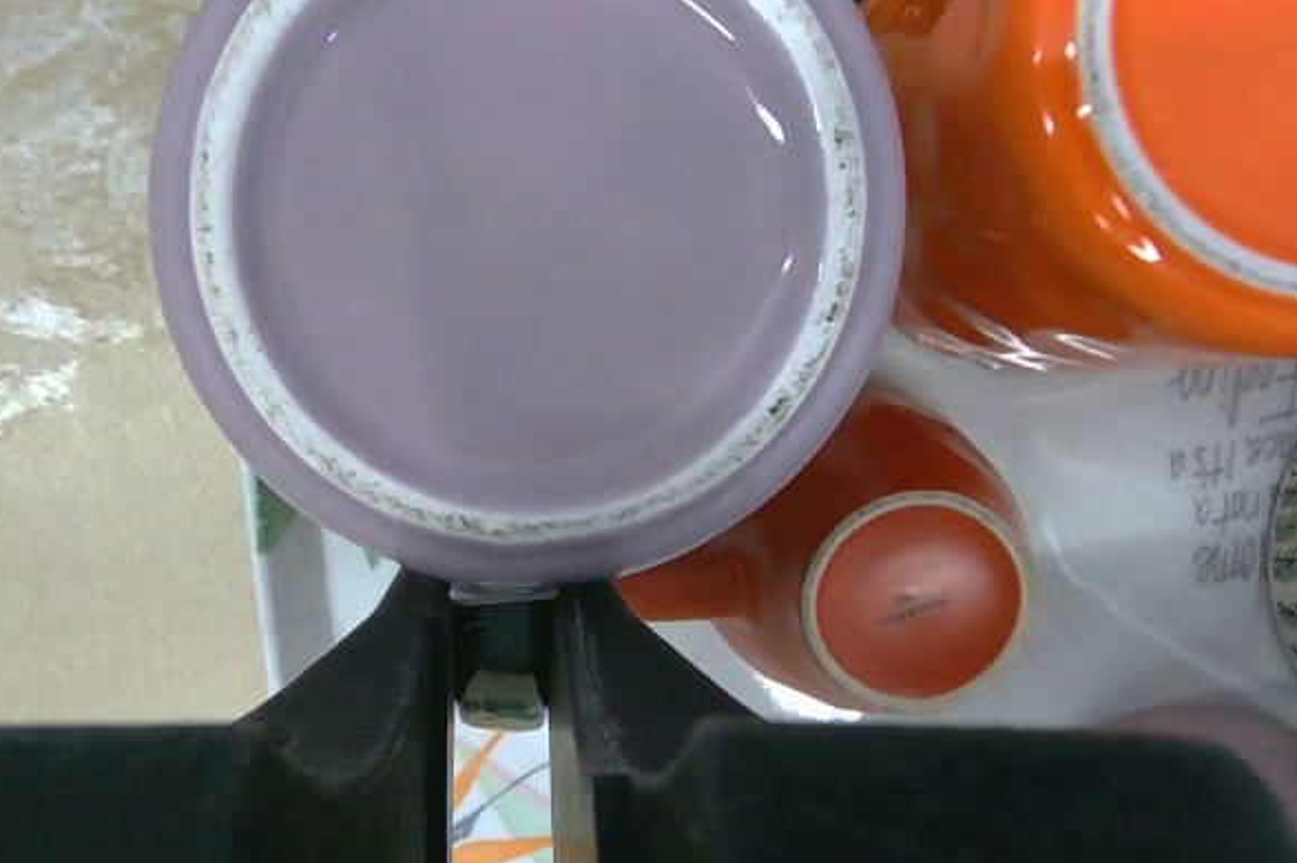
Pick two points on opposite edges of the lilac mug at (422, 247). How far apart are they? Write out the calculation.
Actual span ≈ 8.0 cm
Edges: (153, 247), (899, 247)
Apparent span = 899 - 153 = 746 px
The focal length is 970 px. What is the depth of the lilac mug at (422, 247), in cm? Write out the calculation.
Depth = focal length * actual span / apparent span = 970 * 8.0 / 746 = 10.4 cm
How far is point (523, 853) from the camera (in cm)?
22.4
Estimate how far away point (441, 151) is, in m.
0.102
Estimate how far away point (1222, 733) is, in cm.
20.1
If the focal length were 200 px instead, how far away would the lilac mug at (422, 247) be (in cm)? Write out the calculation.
Depth = focal length * actual span / apparent span = 200 * 8.0 / 746 = 2.1 cm
